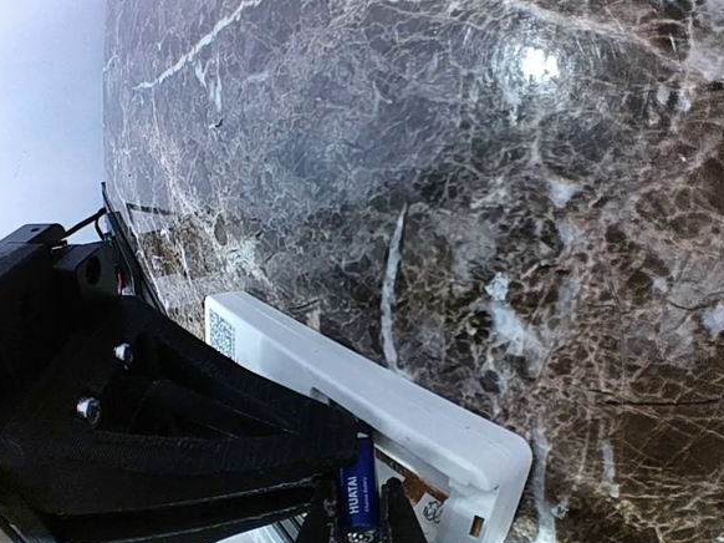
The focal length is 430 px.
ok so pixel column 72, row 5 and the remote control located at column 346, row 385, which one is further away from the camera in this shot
pixel column 72, row 5
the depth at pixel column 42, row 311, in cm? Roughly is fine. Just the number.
9
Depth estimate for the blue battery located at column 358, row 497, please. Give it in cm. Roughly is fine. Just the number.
9
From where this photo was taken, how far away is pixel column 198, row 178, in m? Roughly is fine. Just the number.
0.21
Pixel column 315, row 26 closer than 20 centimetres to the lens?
yes
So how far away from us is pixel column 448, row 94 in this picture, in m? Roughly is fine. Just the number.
0.09
